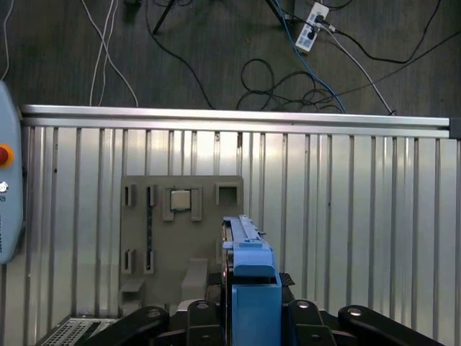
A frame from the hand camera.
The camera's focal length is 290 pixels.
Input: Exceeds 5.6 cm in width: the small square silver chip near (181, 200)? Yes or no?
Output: no
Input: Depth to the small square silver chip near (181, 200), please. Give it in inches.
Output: 18.9 in
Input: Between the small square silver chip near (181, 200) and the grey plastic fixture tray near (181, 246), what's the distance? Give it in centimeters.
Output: 7.9 cm
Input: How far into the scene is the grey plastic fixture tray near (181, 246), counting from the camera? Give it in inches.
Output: 19.1 in
